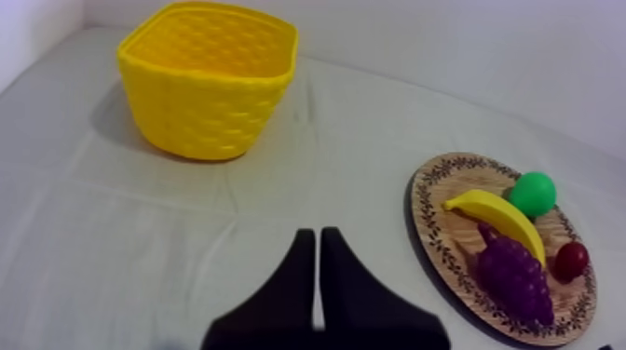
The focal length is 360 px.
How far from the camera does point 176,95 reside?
0.333 m

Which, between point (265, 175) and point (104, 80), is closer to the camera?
point (265, 175)

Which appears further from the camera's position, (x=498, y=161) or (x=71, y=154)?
(x=498, y=161)

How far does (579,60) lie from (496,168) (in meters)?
0.438

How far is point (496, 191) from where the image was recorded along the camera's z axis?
508 millimetres

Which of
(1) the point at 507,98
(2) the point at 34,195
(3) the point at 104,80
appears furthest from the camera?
(1) the point at 507,98

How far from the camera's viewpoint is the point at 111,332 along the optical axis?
0.237m

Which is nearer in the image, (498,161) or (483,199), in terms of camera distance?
(483,199)

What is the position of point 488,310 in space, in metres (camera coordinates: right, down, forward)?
(0.183, 0.139, 0.325)

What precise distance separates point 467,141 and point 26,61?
31.65 inches

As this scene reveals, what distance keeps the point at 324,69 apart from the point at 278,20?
20.8 centimetres

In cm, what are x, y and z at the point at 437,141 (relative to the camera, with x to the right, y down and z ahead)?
(20.9, -6.0, 57.9)

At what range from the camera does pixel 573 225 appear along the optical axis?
486 mm

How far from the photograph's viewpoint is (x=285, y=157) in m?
0.456

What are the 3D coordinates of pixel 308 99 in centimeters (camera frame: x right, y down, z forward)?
(-0.6, -12.8, 58.1)

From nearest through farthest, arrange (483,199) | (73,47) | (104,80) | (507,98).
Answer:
(483,199), (104,80), (73,47), (507,98)

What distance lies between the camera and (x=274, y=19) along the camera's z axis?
1.586 feet

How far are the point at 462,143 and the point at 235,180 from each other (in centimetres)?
40.6

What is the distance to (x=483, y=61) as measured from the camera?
0.682 m

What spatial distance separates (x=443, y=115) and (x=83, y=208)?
2.028ft

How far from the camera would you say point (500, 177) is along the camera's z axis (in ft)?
1.742

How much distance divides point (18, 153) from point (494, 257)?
582 mm

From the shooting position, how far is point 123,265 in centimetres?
28.7
